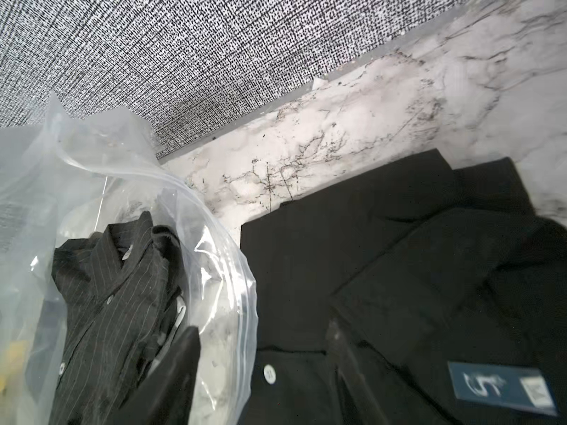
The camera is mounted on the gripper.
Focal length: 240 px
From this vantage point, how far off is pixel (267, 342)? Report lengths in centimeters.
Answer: 22 centimeters.
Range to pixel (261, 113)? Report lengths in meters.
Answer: 0.33 meters.
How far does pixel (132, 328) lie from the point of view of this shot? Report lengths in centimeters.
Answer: 23 centimeters.
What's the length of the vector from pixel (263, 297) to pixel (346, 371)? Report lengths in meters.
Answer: 0.17 meters.
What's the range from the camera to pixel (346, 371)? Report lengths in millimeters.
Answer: 78 millimeters.
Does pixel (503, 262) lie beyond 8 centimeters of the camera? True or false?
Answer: True.
